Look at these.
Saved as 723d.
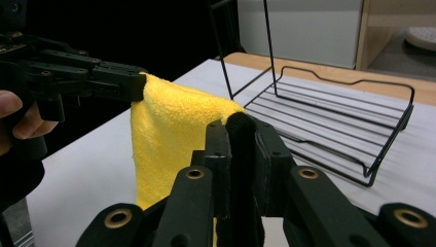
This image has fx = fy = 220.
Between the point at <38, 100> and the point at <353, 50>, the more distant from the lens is the point at <353, 50>.
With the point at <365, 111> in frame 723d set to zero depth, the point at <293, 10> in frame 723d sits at 109 centimetres.
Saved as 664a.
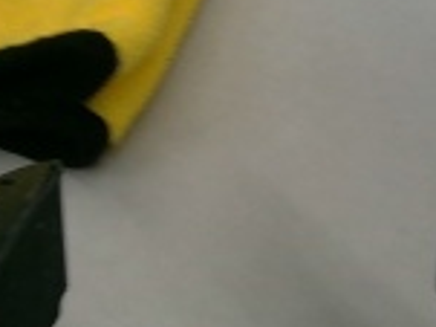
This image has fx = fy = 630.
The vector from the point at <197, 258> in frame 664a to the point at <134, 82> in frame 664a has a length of 6 centimetres.
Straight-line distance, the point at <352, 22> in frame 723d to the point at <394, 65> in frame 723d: 45 centimetres.
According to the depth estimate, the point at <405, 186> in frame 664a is 17 centimetres from the camera.
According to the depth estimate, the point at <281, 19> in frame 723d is 152 centimetres from the camera.
